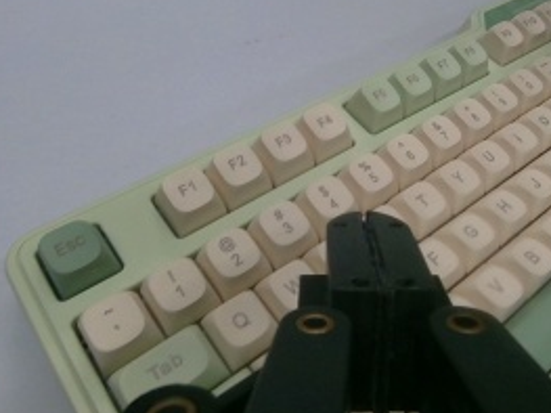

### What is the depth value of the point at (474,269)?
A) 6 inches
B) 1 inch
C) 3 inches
A

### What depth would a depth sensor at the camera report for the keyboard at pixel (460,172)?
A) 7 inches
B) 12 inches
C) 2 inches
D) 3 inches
A

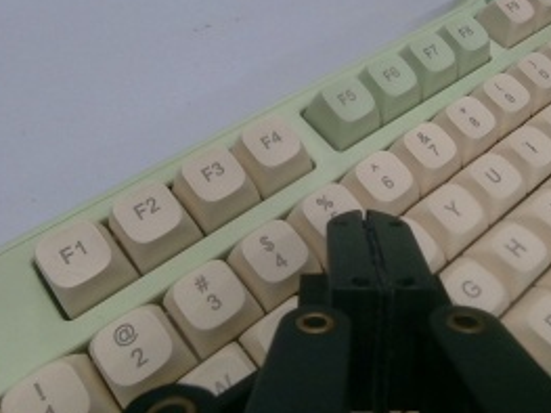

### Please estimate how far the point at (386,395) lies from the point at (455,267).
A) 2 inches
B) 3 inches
A

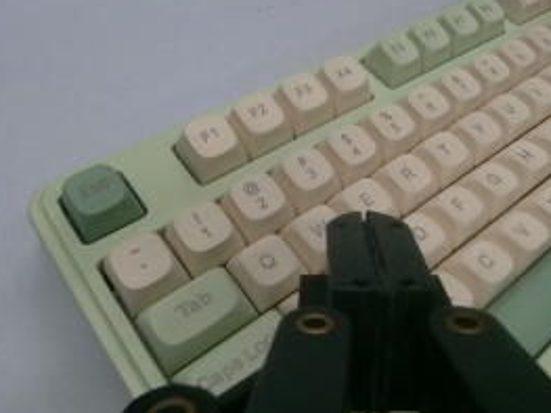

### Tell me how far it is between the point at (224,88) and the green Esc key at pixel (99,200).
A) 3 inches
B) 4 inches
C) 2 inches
B

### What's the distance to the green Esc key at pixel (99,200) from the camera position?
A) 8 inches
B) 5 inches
B

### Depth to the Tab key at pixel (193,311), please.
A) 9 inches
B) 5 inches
B

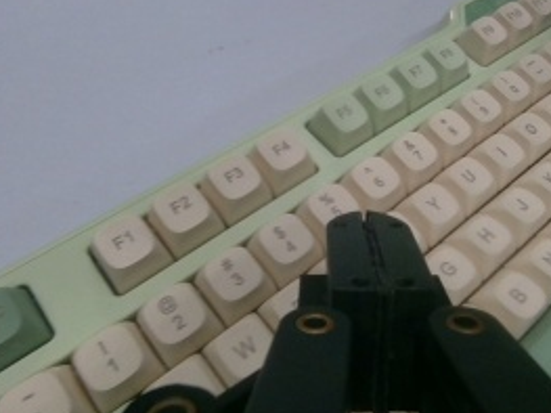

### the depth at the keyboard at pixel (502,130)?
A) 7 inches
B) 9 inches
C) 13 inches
A

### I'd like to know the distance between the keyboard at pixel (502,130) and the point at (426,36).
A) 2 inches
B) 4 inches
B

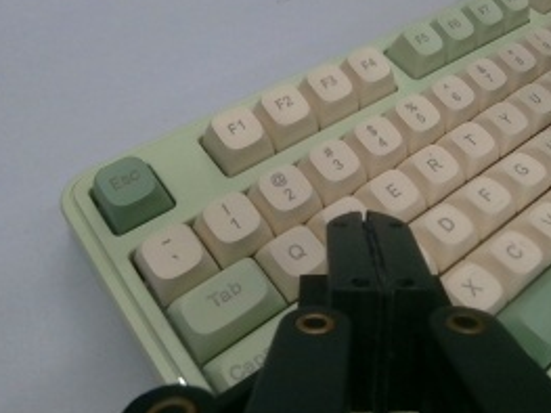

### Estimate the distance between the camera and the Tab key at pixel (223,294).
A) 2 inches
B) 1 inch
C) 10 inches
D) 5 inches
D

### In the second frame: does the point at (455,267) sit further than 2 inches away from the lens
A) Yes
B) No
A

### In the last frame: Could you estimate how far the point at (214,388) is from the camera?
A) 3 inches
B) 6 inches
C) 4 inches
C

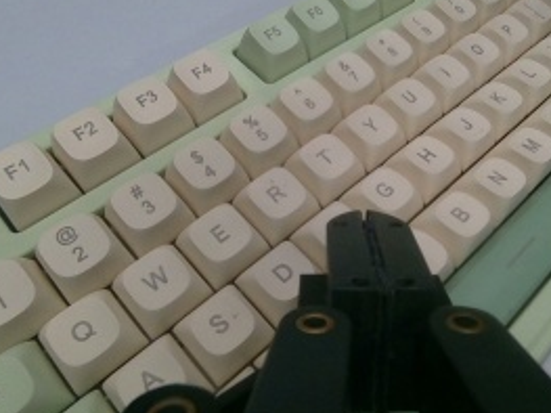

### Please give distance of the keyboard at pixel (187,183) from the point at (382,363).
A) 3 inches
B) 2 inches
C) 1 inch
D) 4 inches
A

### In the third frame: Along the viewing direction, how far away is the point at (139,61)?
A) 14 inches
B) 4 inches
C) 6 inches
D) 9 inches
D

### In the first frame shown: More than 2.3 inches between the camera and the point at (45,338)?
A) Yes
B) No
A

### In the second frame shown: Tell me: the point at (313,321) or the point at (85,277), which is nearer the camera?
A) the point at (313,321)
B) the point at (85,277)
A

